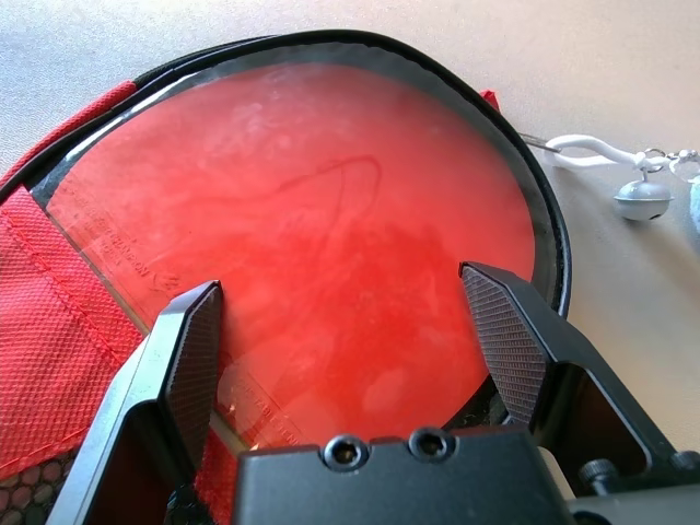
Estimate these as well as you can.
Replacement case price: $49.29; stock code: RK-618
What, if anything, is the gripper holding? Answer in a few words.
Nothing, its jaws are open
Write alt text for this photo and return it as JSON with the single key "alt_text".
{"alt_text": "A red paddle seen through the clear window of a red and black case on a pale surface"}
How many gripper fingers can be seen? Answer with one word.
Two
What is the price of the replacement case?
The replacement case costs $49.29.
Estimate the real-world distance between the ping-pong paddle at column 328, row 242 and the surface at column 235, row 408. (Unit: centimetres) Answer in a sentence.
A straight line from the ping-pong paddle at column 328, row 242 to the surface at column 235, row 408 would be 5.6 cm long.
